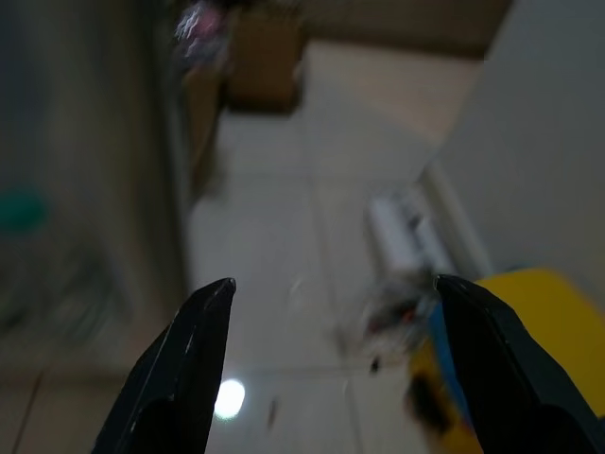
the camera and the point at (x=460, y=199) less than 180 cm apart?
yes
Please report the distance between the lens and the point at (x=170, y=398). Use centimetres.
6.7 cm
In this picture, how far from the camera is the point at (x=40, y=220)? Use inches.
10.8 in
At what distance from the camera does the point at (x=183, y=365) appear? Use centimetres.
7.3 cm
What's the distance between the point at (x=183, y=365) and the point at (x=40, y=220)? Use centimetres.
26.4 cm
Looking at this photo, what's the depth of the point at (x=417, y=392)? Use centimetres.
76.9 cm
